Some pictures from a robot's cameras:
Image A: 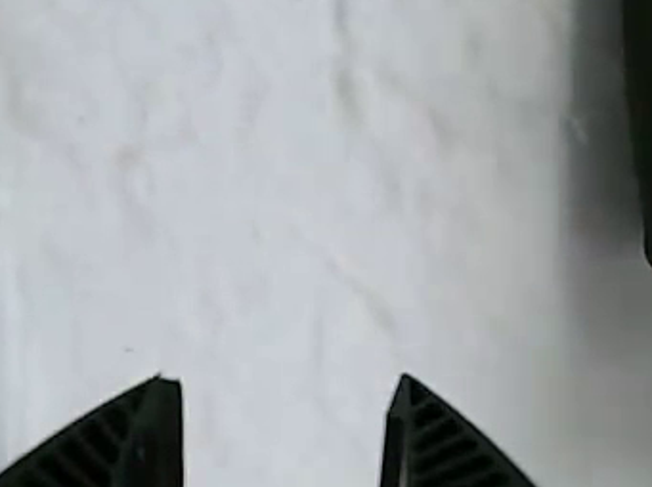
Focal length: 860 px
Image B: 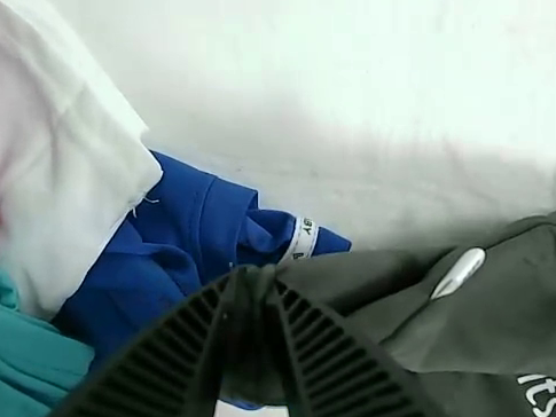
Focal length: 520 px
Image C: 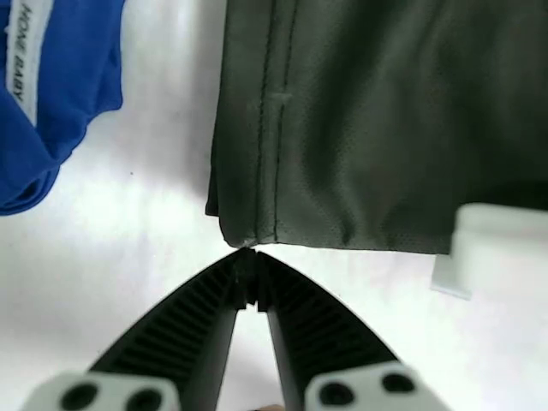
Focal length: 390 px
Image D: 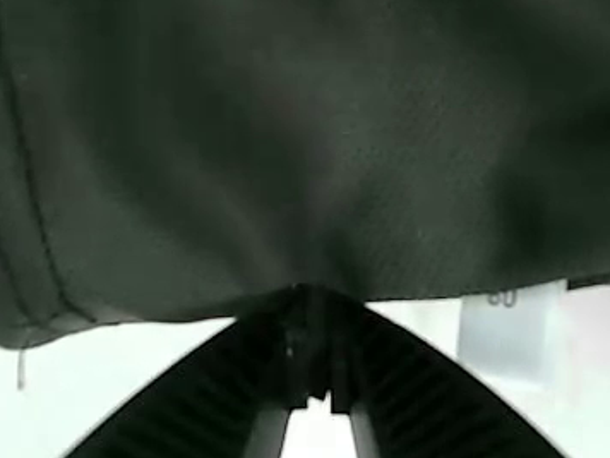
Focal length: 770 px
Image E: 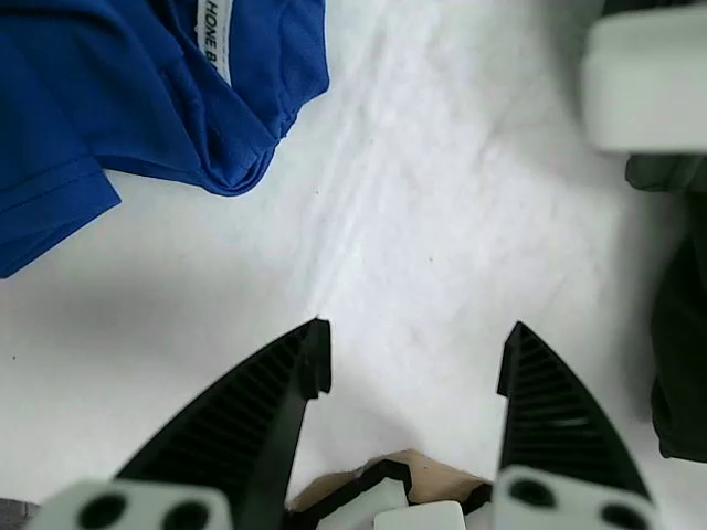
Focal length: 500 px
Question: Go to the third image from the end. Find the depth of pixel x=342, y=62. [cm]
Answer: 11.4

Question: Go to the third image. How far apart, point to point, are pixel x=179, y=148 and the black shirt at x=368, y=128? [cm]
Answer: 6.6

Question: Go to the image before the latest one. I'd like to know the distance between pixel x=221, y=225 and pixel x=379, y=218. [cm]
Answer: 2.4

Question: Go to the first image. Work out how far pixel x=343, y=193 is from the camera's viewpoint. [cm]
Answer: 25.3

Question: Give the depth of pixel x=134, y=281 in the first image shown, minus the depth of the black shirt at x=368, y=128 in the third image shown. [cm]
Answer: 13.1

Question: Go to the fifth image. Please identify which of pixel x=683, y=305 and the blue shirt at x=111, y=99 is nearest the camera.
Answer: blue shirt at x=111, y=99

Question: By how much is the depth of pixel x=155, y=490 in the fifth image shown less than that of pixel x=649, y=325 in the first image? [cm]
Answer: 19.3

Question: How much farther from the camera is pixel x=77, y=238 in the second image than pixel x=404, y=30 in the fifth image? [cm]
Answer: 3.4

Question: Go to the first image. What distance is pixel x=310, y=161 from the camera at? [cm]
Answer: 25.1

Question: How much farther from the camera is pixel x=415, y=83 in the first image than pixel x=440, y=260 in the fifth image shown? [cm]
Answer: 4.4

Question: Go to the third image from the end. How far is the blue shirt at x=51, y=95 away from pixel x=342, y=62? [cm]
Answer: 8.7

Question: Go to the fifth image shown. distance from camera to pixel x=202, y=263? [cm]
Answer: 20.7

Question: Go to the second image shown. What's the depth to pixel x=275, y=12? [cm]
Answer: 21.2

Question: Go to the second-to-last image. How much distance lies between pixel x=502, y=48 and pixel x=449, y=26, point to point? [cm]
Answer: 0.8

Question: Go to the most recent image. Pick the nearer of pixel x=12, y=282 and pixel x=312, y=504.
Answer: pixel x=12, y=282

